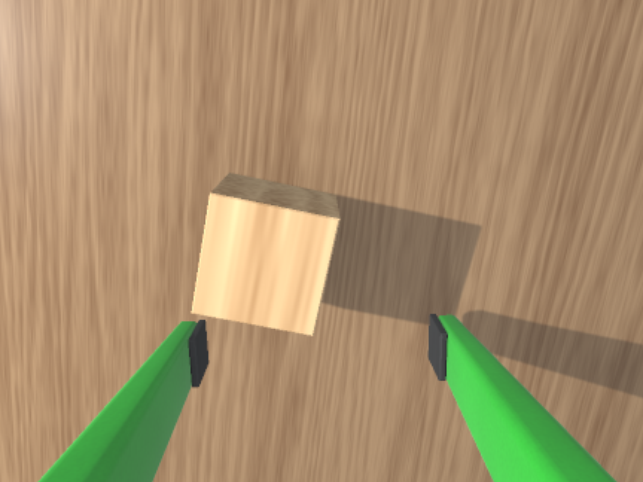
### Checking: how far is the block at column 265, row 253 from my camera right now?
roughly 184mm

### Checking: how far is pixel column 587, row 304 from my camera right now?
roughly 237mm

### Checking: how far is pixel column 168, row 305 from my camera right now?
roughly 235mm

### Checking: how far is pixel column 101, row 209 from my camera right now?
roughly 223mm

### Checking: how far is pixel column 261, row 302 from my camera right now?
roughly 188mm

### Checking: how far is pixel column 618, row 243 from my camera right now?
roughly 229mm

